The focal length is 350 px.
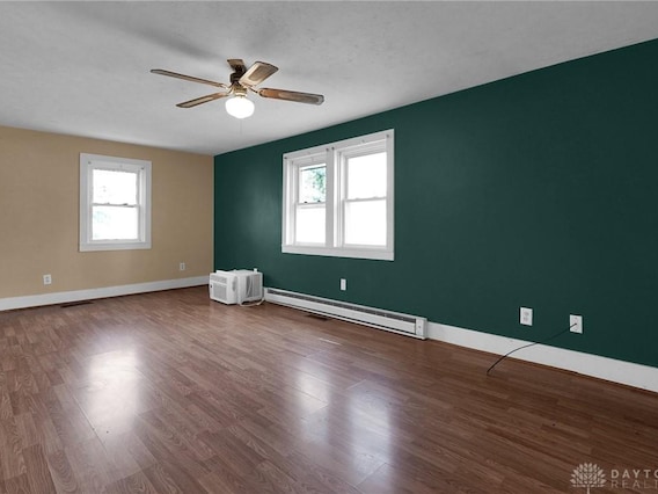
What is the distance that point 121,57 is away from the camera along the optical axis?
2703 mm

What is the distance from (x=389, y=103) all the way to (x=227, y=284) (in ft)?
10.6

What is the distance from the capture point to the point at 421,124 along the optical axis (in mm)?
3664

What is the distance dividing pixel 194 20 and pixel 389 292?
3.03m

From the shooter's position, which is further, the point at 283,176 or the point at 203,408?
the point at 283,176

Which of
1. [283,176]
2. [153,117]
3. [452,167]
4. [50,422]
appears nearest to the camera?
[50,422]

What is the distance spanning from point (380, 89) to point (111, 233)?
15.4 ft

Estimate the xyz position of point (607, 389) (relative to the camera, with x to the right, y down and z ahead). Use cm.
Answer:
(196, 100, 249)

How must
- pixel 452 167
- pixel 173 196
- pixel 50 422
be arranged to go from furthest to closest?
pixel 173 196, pixel 452 167, pixel 50 422

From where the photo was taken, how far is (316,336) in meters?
3.67

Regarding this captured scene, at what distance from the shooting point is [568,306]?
9.18 ft

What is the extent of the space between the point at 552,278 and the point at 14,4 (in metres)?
4.09

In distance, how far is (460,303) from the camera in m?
3.41

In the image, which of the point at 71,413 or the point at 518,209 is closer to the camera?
the point at 71,413

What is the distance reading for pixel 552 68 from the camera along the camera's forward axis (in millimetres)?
2834

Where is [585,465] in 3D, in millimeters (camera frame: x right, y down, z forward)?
(1226, 1044, 1691)

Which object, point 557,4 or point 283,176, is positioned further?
point 283,176

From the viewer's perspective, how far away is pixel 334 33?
93.2 inches

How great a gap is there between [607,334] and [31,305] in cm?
650

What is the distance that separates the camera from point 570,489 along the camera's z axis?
1.53 m

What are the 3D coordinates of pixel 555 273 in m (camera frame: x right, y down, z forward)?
(1.83, 0.21, 2.86)

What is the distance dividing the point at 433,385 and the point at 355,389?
22.5 inches

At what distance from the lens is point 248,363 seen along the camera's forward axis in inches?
115
